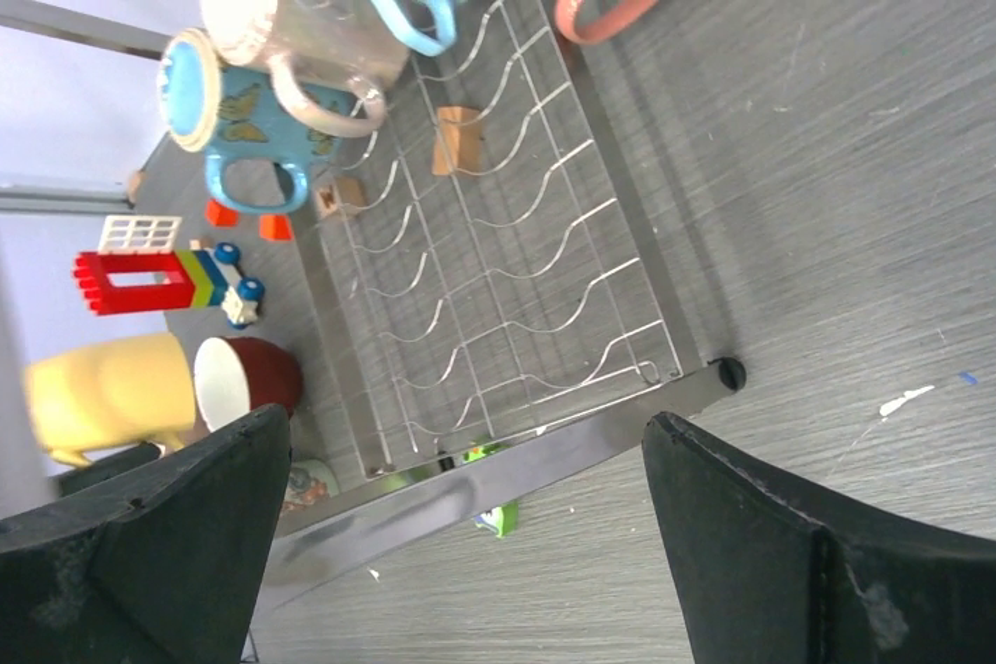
Looking down the gripper's axis, the fingertips are behind the blue mug at x=226, y=118 by 31 centimeters.
To bring the tool in line with the blue mug at x=226, y=118, nudge it left.
